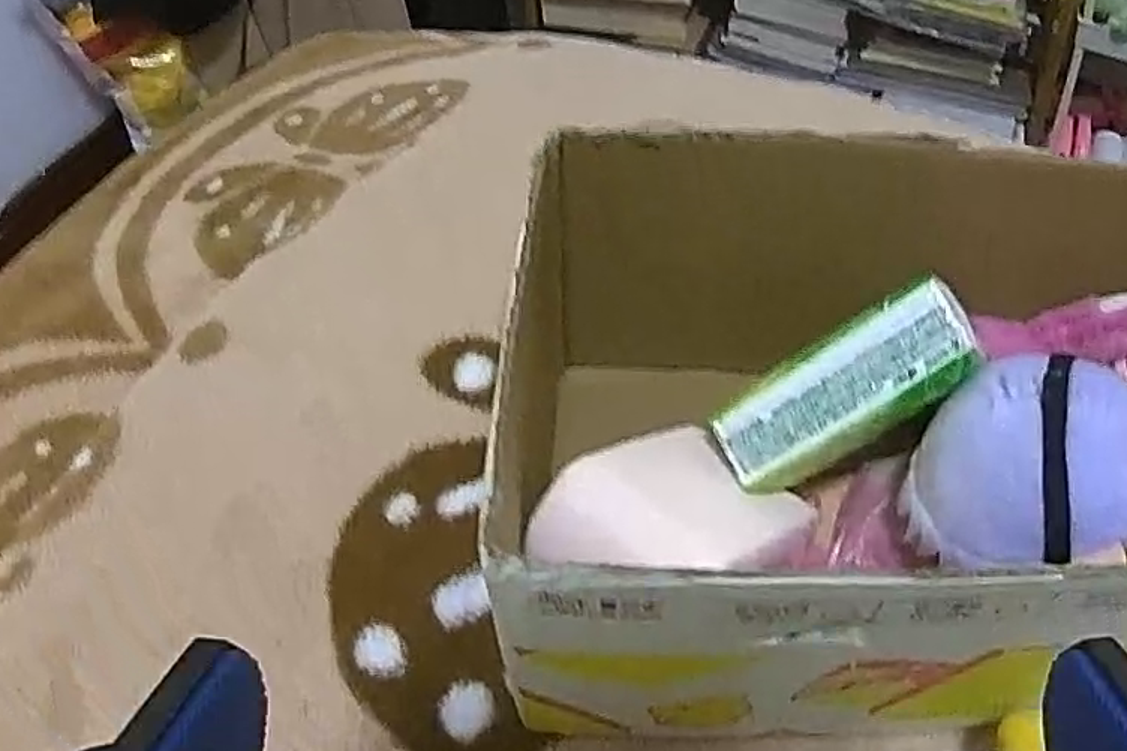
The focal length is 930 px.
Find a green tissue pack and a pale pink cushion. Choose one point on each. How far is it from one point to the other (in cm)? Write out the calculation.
Green tissue pack: at (843, 385), depth ≈ 24.3 cm
Pale pink cushion: at (652, 511), depth ≈ 23.1 cm
Offset across the image ≈ 6.0 cm
Depth offset = 24.3 - 23.1 = 1.2 cm
Distance = √(offset across the image² + depth offset²) = √(6.0² + 1.2²) = 6.1 cm
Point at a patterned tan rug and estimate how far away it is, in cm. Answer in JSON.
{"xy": [68, 528], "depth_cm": 29.4}
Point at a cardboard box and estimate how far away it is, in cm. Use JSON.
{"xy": [907, 646], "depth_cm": 20.3}
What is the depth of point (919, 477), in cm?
23.7
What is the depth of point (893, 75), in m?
1.11
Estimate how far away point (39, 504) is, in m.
0.31
